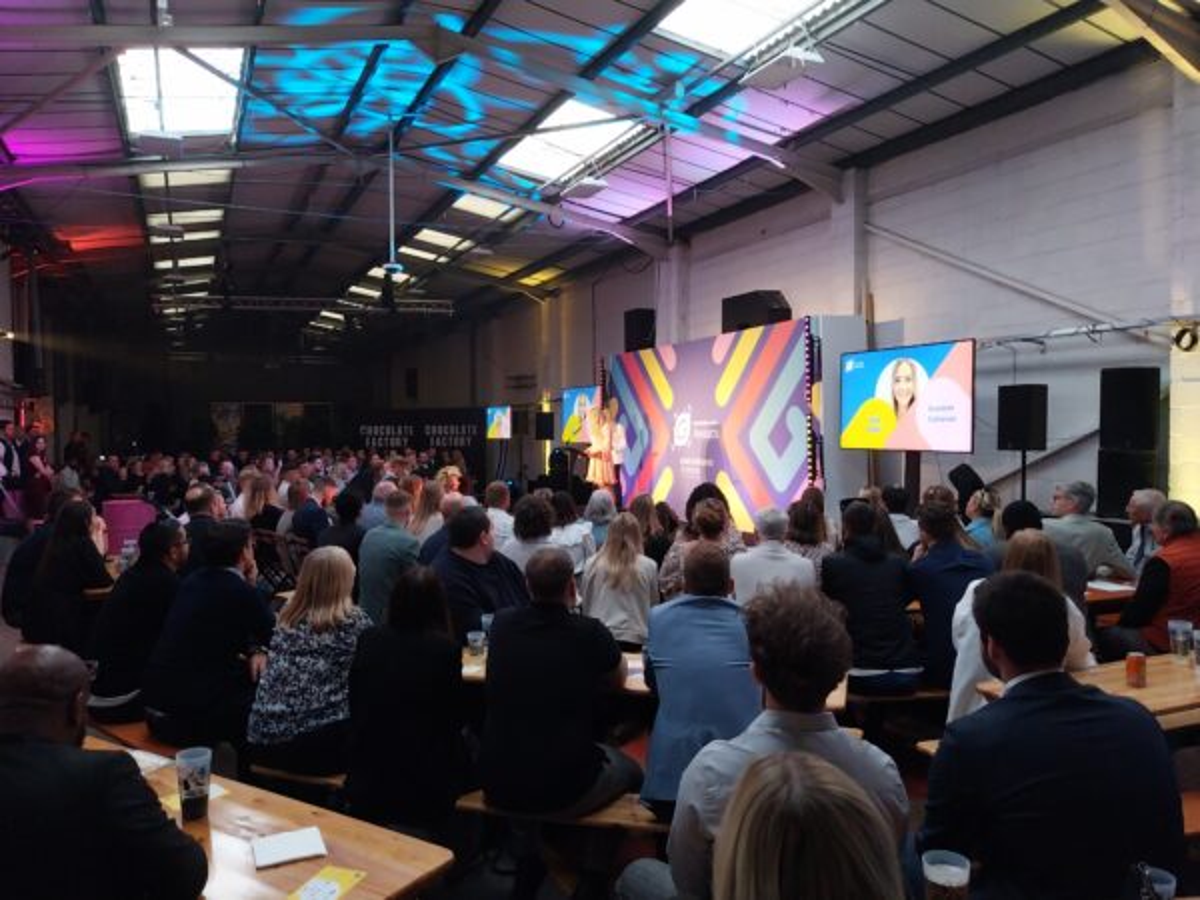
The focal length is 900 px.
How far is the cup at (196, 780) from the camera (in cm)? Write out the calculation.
Edge pixels: (193, 746), (193, 822)
True size ≈ 17.3 cm
Apparent size = 822 − 746 = 76 px
Distance from the camera = focal length × true size ÷ apparent size = 900 × 17.3 ÷ 76 = 204.9 cm
